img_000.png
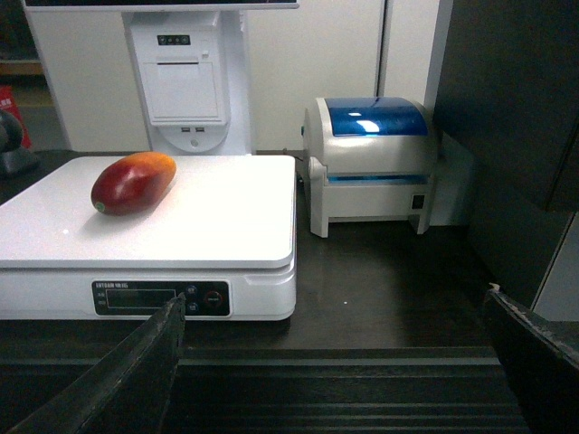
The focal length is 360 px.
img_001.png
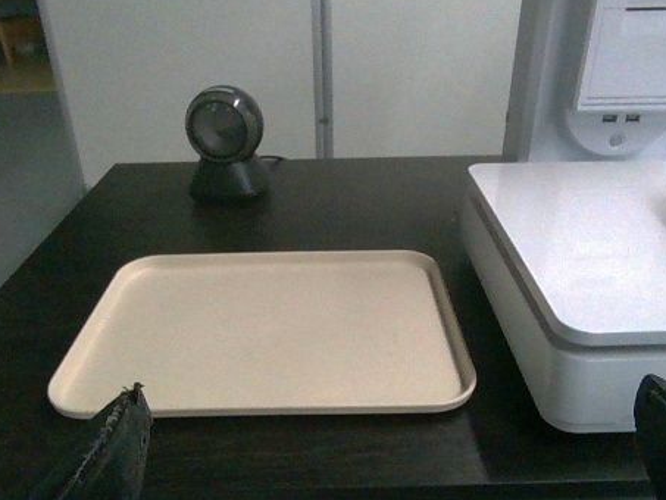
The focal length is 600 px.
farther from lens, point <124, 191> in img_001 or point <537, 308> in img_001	point <124, 191> in img_001
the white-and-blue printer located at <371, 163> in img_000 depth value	48cm
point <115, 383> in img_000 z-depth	7cm
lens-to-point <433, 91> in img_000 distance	48cm
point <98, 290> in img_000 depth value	35cm
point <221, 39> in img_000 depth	54cm
